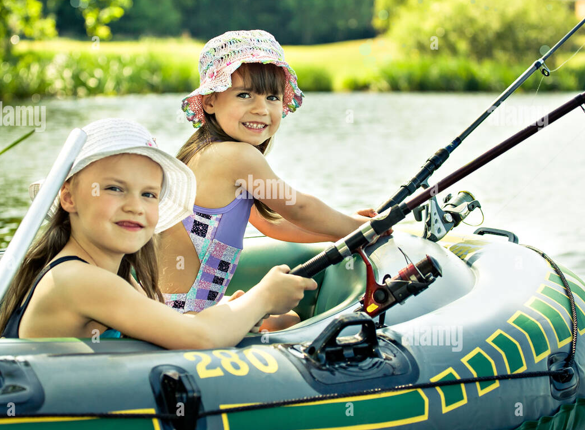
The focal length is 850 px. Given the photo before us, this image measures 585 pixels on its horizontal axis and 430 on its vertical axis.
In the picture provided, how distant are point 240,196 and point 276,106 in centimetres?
32

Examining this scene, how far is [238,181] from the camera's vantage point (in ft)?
8.63

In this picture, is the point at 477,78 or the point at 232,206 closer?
the point at 232,206

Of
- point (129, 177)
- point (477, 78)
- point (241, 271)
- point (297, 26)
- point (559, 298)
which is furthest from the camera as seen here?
point (297, 26)

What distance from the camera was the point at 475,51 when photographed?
24.3 m

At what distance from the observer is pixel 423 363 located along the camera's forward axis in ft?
7.04

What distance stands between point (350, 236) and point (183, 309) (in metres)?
0.67

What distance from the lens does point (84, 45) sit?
99.6 ft

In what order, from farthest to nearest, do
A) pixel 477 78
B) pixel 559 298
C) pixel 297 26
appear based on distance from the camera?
pixel 297 26
pixel 477 78
pixel 559 298

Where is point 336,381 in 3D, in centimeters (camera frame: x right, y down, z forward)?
(10, 40, 203)

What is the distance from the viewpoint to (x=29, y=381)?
1.78 meters

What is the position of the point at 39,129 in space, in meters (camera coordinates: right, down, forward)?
(-3.41, -1.15, 11.35)

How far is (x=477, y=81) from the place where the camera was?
1971 cm

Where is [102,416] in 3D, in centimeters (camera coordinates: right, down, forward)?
(-41, 43, 181)

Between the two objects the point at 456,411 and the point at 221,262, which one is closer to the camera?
the point at 456,411

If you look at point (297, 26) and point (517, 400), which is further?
point (297, 26)

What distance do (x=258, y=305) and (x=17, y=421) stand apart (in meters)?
0.67

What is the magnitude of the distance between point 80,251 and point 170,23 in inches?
1424

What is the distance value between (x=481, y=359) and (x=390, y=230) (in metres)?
0.62

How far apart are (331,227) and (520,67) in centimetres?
2063

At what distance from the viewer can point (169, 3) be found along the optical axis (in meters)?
36.8

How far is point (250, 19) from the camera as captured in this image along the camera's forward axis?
3801 centimetres

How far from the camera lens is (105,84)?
17.5 metres
